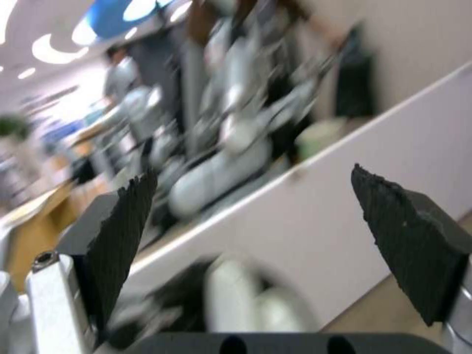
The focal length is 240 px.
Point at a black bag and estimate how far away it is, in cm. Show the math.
Pixel: (354, 92)
Edge pixels: (339, 71), (372, 71)
Size in pixels = 372 - 339 = 33 px
True size ≈ 18.8 cm
Distance from the camera = focal length · true size / size in pixels = 240 · 18.8 / 33 = 136.7 cm
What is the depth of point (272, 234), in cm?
62.8
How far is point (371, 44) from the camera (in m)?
1.228
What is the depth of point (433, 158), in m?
0.789
